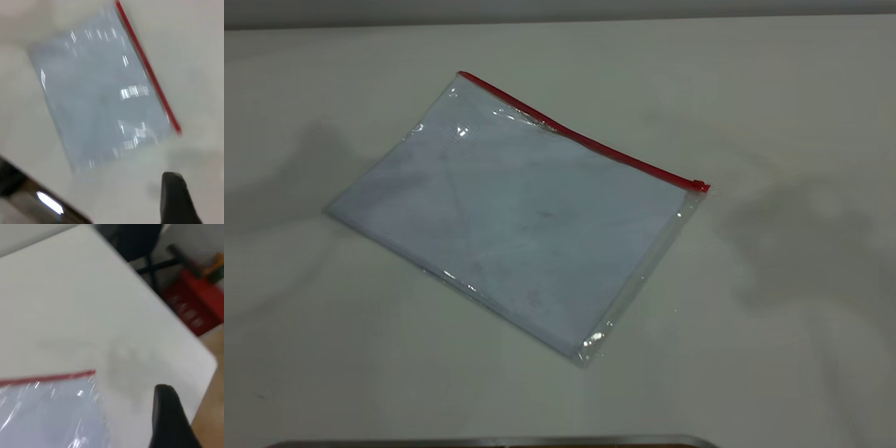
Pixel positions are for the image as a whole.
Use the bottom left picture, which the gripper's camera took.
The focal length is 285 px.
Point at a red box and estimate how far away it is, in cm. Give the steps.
Pixel: (196, 303)
Opposite edges: (176, 280), (220, 324)
Span in the image = √((220 - 176)² + (324 - 280)²) = 62 px
True span ≈ 36.1 cm
Depth = focal length × true span / span in the image = 285 × 36.1 / 62 = 165.9 cm
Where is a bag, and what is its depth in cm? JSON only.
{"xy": [23, 415], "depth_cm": 52.4}
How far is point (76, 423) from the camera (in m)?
0.57
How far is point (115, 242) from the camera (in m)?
1.24
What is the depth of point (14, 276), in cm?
65.6
